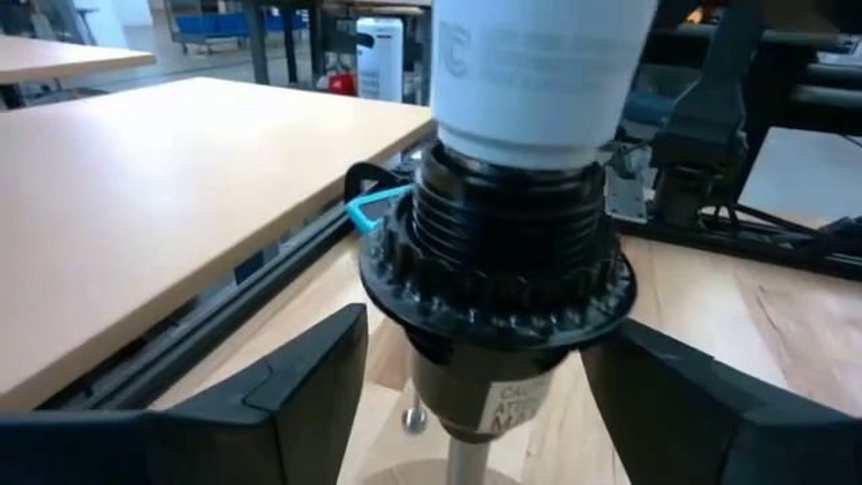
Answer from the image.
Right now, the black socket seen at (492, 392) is 0.9 inches from the gripper tips.
